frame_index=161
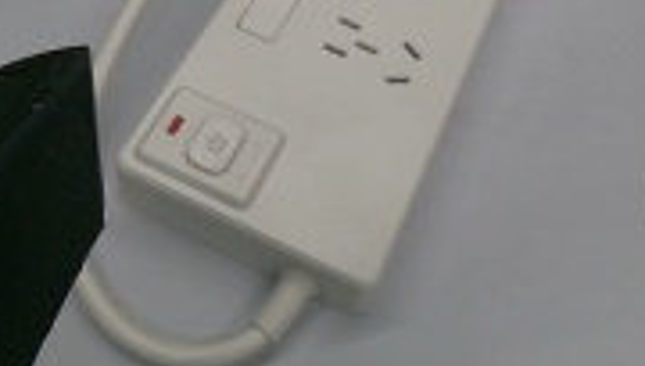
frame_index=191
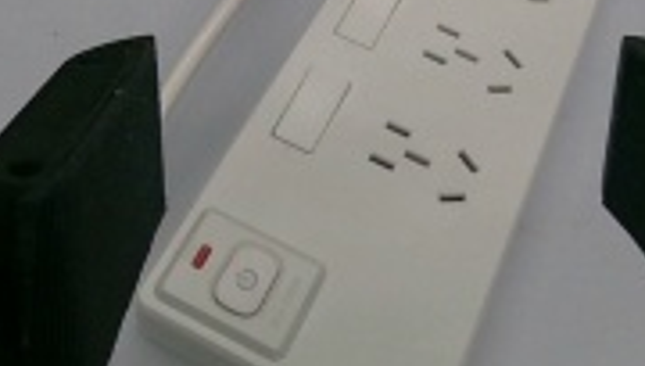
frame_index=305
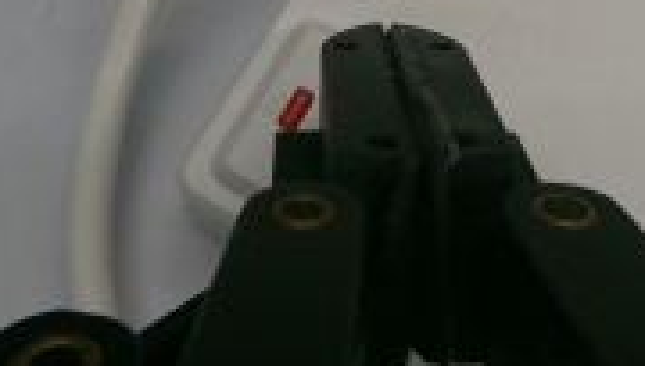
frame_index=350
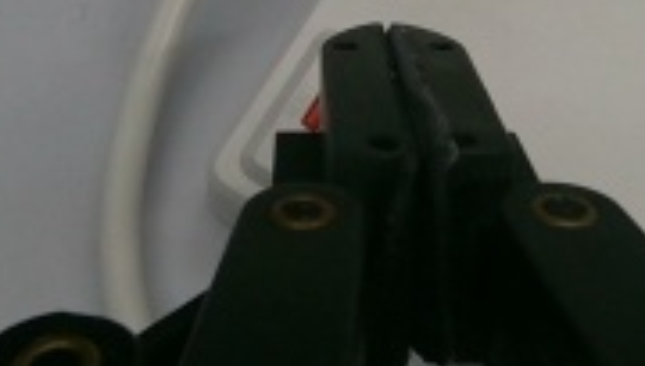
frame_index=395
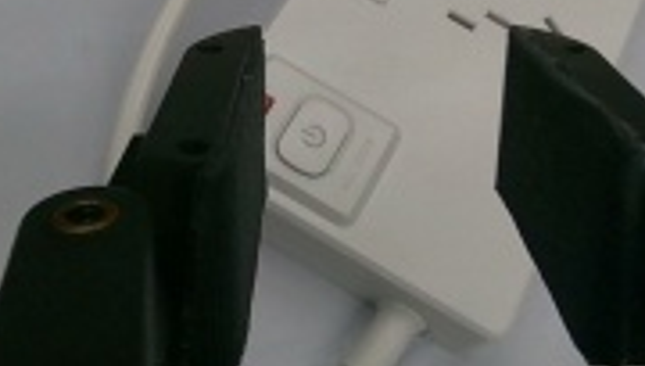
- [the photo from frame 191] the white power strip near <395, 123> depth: 24.2 centimetres
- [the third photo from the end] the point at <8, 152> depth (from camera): 13.9 centimetres
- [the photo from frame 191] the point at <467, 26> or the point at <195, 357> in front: the point at <195, 357>
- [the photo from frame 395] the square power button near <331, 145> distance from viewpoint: 18.5 centimetres
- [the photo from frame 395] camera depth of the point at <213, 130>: 8.5 centimetres
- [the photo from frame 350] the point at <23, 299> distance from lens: 14.3 centimetres
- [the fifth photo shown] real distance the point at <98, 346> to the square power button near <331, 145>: 12.7 centimetres
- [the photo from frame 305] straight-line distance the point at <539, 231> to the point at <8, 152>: 10.1 centimetres
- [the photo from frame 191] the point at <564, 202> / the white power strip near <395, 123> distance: 6.8 centimetres
